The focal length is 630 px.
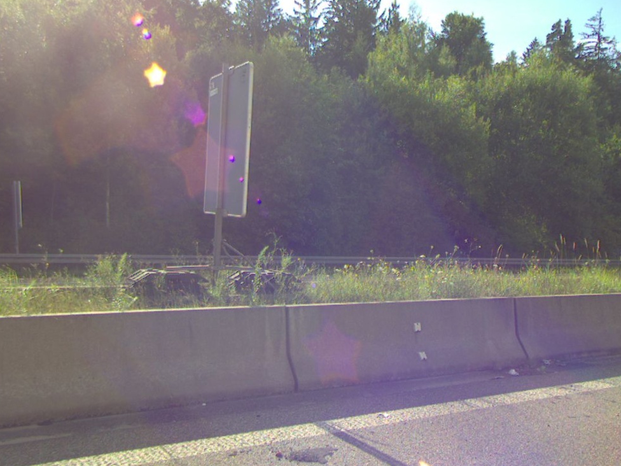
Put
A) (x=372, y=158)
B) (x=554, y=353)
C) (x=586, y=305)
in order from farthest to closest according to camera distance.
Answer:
(x=372, y=158) > (x=586, y=305) > (x=554, y=353)

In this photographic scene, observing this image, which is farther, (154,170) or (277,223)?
(277,223)

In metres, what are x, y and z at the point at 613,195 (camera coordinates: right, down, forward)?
(24.05, -2.87, 50.81)

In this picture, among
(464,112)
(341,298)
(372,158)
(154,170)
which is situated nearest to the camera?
(341,298)

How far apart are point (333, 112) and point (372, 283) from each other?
97.7ft

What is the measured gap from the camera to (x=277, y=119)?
31.0 metres

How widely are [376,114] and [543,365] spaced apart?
92.2ft

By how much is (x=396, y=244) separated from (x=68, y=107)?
62.5 feet

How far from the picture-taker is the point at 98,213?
2822cm

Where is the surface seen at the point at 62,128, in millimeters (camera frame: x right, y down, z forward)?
(-10362, -4194, 25841)

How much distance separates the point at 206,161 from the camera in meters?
7.66

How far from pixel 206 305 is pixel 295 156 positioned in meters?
25.3

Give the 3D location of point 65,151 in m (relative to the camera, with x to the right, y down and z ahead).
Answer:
(-9.89, -3.15, 25.00)

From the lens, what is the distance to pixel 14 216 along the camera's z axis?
22179 millimetres

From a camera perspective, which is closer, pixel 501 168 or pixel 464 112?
pixel 464 112

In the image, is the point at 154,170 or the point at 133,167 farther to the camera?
the point at 133,167

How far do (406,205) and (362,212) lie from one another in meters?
2.47

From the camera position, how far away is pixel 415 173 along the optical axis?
3616cm

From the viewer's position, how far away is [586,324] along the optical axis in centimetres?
922

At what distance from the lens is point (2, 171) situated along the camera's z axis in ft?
85.2

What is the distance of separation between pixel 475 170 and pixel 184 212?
65.5 feet

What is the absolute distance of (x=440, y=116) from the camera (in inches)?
1434

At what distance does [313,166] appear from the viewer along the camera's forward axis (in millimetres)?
31397
